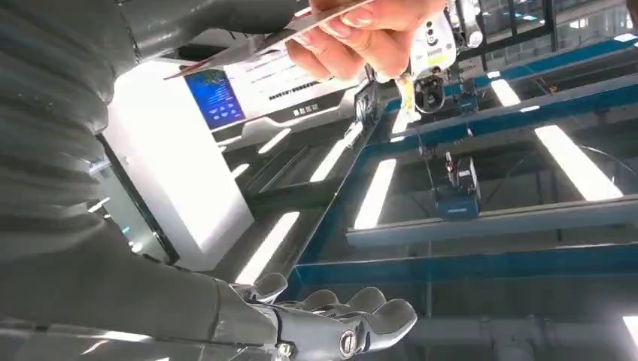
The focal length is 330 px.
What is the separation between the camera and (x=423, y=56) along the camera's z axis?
5.913 ft

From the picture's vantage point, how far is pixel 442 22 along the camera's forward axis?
172.3 cm

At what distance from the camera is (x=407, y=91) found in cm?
199.3
